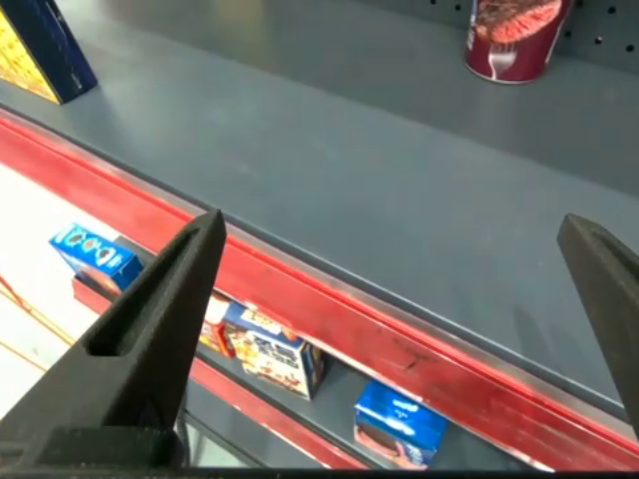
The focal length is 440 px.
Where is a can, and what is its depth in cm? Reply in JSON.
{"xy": [515, 25], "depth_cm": 34.3}
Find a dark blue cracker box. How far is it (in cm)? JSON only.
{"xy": [400, 427], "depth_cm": 46.9}
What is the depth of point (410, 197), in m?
0.297
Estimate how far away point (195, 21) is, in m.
0.440
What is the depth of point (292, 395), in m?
0.609
